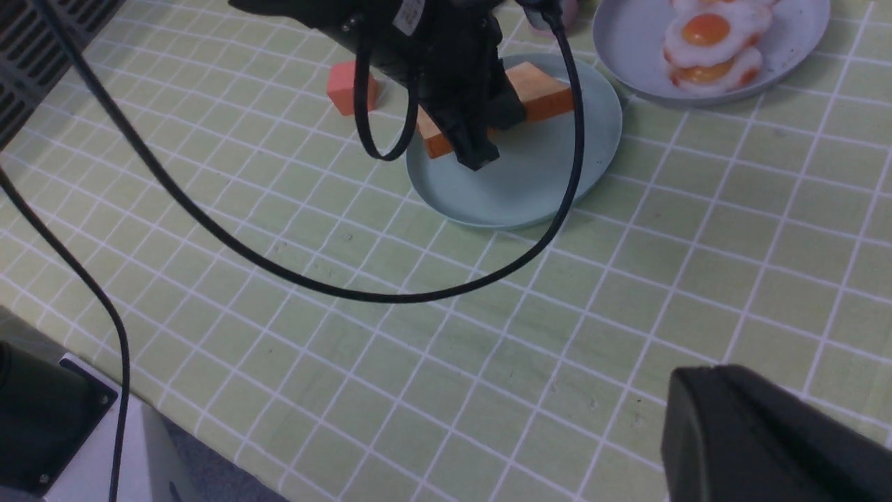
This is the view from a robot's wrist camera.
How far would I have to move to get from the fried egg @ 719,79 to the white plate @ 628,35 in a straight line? Close to 104mm.
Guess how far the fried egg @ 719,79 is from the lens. I'd estimate 515mm.
